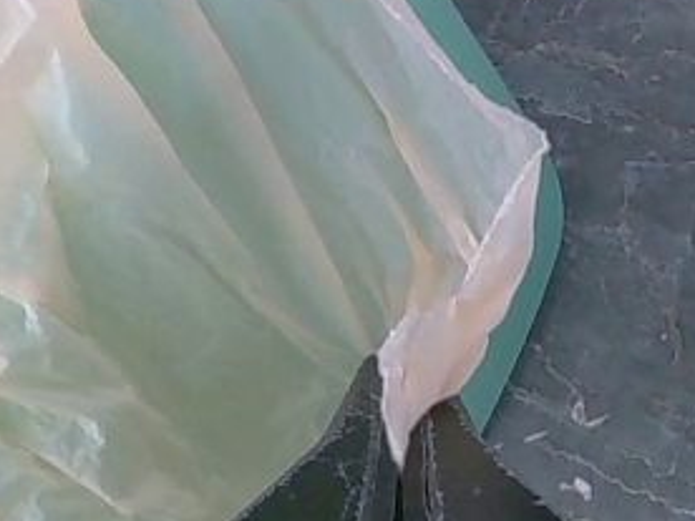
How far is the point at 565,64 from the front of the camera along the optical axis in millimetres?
361

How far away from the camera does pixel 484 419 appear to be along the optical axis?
1.119ft

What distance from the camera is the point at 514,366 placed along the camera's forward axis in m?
0.345

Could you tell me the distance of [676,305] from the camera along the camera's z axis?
32.7 centimetres

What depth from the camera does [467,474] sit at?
0.098m

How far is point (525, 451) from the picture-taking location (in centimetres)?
34.0

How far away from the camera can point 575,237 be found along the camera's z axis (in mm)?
347

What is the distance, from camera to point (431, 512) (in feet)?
0.297
